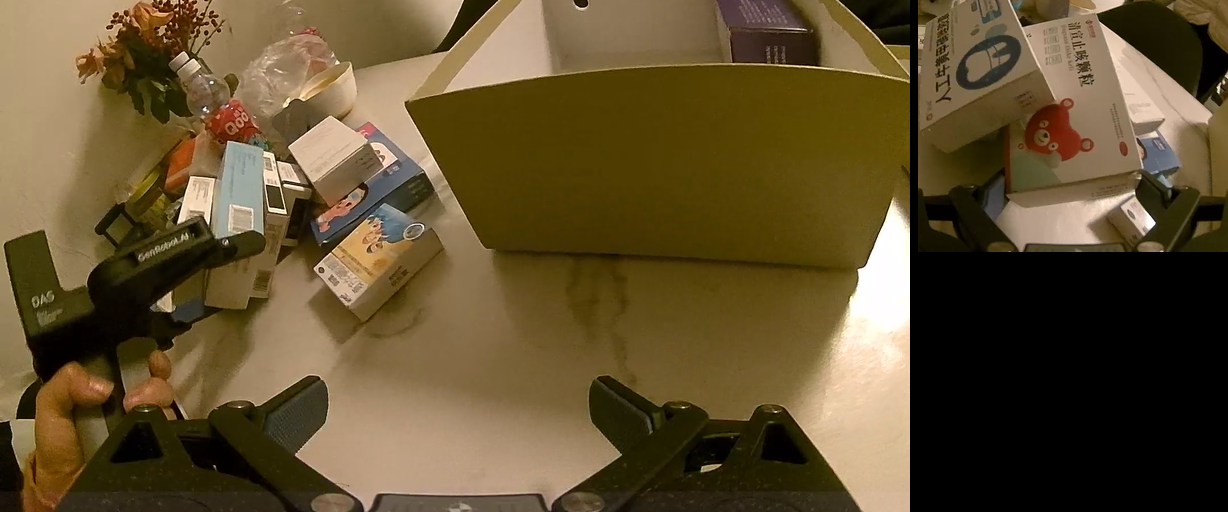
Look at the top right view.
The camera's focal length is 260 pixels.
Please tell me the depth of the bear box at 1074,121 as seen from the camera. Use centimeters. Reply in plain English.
The range from the camera to the bear box at 1074,121 is 14.1cm.
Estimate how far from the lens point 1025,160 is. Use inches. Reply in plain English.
The z-distance from the camera to point 1025,160 is 5.2in.
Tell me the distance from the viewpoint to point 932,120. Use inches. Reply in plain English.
Seen from the camera, point 932,120 lies at a depth of 5.2in.
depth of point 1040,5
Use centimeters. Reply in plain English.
The camera is separated from point 1040,5 by 38.3cm.
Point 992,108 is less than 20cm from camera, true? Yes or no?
yes
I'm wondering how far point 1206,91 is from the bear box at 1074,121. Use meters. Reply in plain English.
The Euclidean distance from the bear box at 1074,121 to point 1206,91 measures 0.928m.
